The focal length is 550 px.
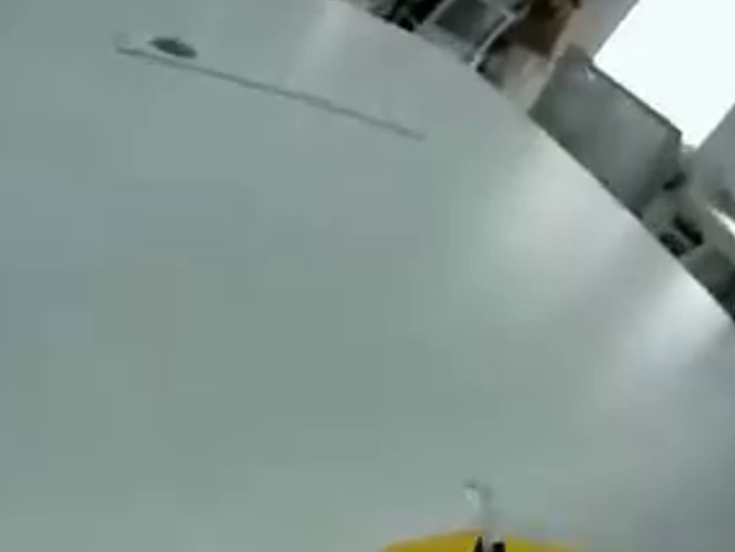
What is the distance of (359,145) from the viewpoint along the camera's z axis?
414 mm

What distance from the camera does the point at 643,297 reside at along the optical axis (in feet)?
1.568

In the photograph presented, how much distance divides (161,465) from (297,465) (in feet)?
0.153

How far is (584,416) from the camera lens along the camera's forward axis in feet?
0.894

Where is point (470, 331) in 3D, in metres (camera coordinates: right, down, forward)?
(0.055, 0.030, 0.287)

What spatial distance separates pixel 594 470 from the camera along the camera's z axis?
239mm

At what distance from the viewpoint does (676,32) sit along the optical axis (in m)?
4.352

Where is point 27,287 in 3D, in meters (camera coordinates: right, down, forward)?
(-0.124, 0.004, 0.169)

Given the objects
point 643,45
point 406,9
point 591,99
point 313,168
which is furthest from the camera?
point 643,45

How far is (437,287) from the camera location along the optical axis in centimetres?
30.5

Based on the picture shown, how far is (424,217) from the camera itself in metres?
0.370

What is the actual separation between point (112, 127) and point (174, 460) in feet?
0.636

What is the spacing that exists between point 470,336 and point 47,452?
0.212 m

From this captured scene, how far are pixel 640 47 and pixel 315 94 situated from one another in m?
5.413

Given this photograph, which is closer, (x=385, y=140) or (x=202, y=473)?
(x=202, y=473)

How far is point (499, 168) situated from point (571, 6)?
119.86 inches

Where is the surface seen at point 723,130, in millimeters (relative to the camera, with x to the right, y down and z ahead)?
(3158, -1367, 4067)

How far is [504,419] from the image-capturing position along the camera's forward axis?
242mm

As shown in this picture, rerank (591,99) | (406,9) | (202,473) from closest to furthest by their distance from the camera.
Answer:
(202,473), (591,99), (406,9)

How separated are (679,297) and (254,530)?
0.560 metres

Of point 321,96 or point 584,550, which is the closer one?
point 584,550

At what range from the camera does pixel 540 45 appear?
304.1 cm

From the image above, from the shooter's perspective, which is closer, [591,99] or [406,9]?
[591,99]
